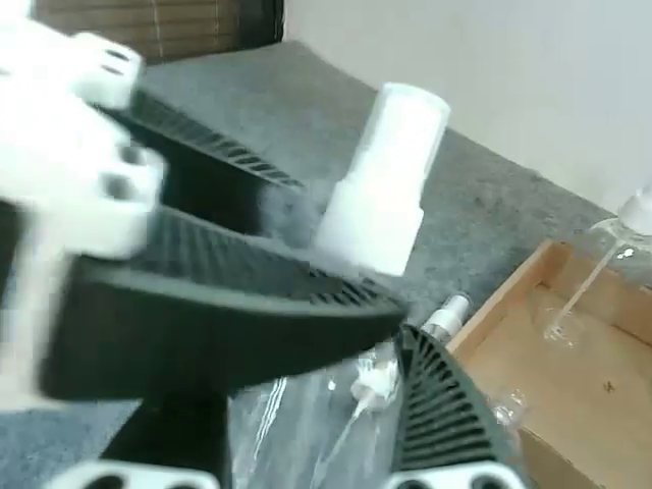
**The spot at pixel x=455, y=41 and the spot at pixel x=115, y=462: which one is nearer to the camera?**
spot at pixel x=115, y=462

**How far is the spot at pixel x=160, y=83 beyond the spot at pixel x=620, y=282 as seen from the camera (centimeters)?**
25.7

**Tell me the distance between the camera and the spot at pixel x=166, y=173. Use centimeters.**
10.6

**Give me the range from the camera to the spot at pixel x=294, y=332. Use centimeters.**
8.2

